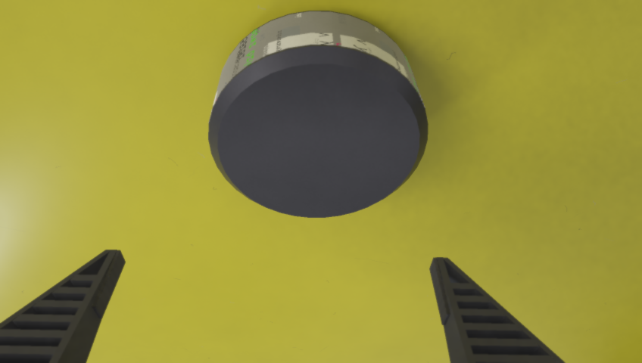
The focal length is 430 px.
Question: Want to know: the surface at (475,139) or the can, nearer the gripper tips?
Answer: It's the can.

Question: Want to know: the surface at (26,110) or the surface at (177,105), nearer the gripper tips?
Answer: It's the surface at (177,105).

